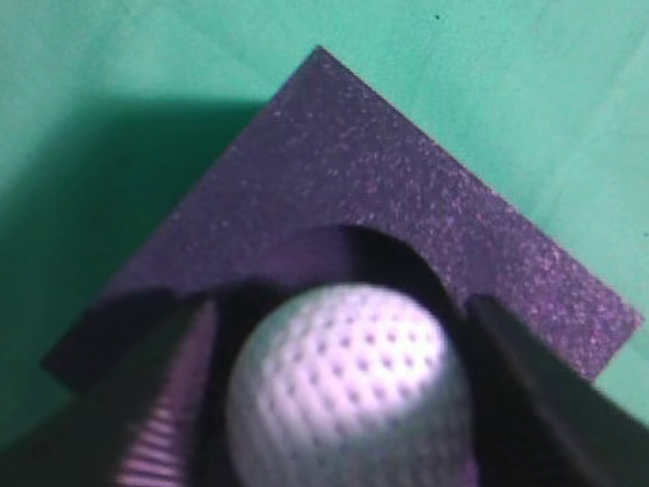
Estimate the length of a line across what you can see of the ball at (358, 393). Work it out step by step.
True span ≈ 3.7 cm
Edge pixels: (227, 393), (469, 393)
Span in pixels = 469 - 227 = 242 px
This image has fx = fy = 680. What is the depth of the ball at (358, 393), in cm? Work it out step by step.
Distance = focal length * true span / span in pixels = 680 * 3.7 / 242 = 10.4 cm
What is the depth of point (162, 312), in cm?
12.1
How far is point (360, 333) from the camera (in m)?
0.10
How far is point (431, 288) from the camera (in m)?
0.12
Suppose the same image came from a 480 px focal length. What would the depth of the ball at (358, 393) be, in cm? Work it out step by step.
Distance = focal length * true span / span in pixels = 480 * 3.7 / 242 = 7.3 cm
